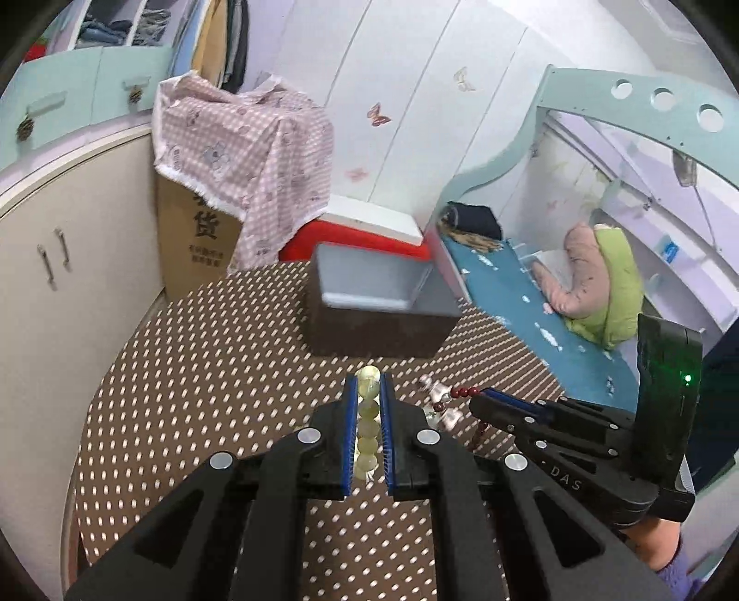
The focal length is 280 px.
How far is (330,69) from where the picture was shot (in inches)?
40.91

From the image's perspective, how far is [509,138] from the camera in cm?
128.0

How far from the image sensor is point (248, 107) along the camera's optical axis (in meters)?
0.607

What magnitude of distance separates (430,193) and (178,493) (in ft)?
5.560

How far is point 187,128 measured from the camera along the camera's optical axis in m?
0.591

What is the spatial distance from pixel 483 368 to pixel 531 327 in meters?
0.894

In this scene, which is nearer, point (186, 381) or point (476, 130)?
point (186, 381)

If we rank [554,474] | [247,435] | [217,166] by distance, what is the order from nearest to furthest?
[554,474] → [247,435] → [217,166]

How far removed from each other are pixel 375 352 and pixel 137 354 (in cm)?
23.1

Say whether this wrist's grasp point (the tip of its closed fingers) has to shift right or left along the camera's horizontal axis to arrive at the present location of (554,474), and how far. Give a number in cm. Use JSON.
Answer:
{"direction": "right", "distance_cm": 9.6}

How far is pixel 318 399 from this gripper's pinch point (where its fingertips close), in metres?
0.118

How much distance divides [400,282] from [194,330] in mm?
238

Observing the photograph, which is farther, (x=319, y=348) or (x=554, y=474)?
(x=319, y=348)

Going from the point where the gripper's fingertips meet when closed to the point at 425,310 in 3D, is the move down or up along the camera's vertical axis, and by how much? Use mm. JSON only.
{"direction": "up", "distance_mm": 34}

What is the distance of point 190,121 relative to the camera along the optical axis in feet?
1.903

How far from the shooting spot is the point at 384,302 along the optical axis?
0.359m

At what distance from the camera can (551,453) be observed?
0.383ft

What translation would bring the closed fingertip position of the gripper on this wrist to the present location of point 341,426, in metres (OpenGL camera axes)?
(-0.009, -0.003, 0.043)

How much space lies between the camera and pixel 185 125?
58.4 centimetres

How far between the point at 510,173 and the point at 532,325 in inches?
37.64

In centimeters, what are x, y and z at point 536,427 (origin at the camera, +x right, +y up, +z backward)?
(10.0, -7.1, -14.1)

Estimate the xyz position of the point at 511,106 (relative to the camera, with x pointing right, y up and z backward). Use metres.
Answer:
(0.782, 1.134, -1.151)

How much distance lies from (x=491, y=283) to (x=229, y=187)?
43.45 inches

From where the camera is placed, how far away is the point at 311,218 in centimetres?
122.5

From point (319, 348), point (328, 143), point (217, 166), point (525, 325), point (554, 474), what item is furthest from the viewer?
point (328, 143)

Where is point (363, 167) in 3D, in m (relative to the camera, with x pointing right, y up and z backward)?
(-0.039, 0.778, -1.422)

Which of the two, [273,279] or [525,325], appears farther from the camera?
[525,325]
